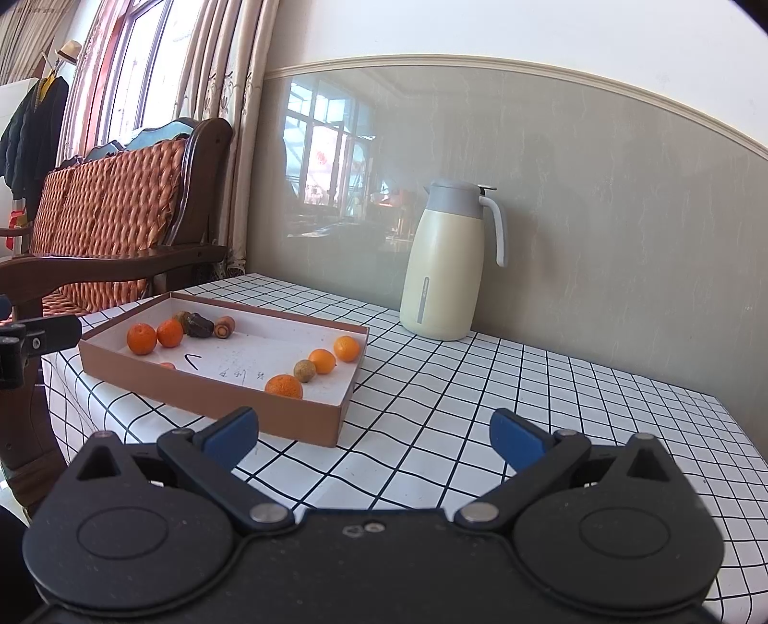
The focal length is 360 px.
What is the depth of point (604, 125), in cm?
51.0
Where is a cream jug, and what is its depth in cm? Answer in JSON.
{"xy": [444, 262], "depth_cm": 57.9}
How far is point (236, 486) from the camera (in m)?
0.063
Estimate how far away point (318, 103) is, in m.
0.749
